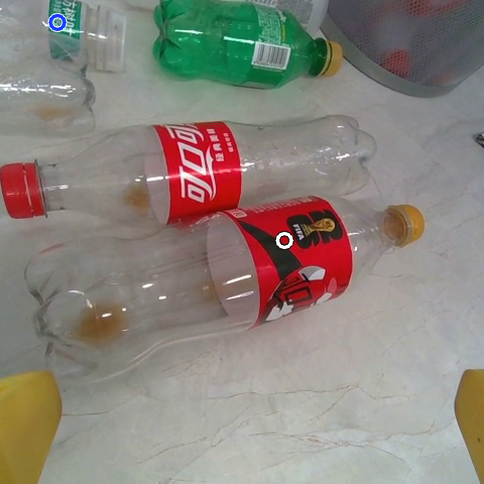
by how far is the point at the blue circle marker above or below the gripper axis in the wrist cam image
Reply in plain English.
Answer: I'd say 3.5 inches up.
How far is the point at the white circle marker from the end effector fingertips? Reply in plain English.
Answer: 5.0 inches in a straight line.
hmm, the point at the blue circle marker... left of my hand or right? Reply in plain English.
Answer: Left!
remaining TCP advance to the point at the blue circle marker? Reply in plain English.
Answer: 8.8 inches ahead.
